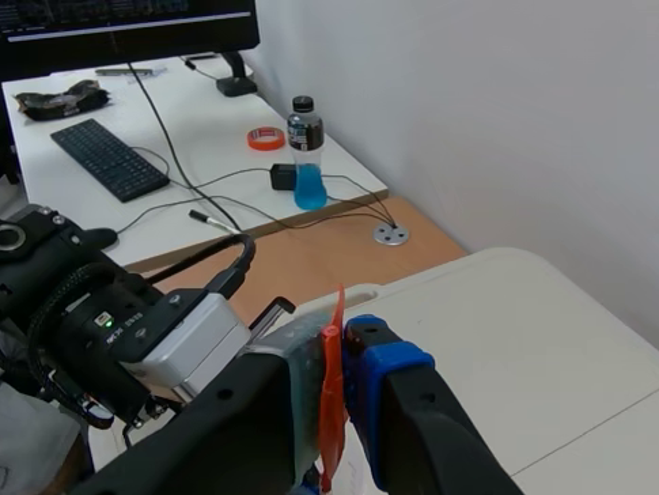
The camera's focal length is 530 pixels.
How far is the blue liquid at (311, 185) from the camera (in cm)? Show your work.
Real size ≈ 9.6 cm
Edge pixels: (311, 165), (311, 210)
Size in pixels = 210 - 165 = 45 px
Distance from the camera = focal length * real size / size in pixels = 530 * 9.6 / 45 = 113.1 cm
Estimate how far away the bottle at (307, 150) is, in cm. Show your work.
Real size ≈ 22.7 cm
Edge pixels: (302, 95), (313, 208)
Size in pixels = sqrt((313 - 302)^2 + (208 - 95)^2) = 114 px
Distance from the camera = focal length * real size / size in pixels = 530 * 22.7 / 114 = 105.5 cm
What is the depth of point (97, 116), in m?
1.399
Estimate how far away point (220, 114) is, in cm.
142.6
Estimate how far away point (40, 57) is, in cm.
114.0
